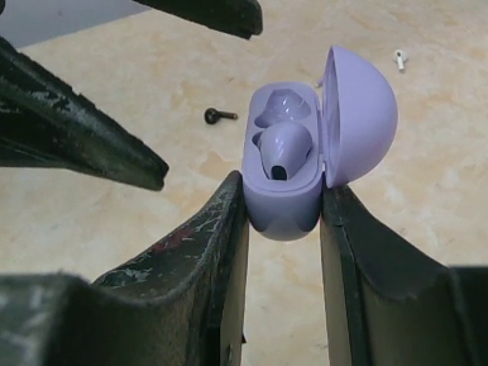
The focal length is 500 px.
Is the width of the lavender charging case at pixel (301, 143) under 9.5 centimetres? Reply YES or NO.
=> YES
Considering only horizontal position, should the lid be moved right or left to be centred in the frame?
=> left
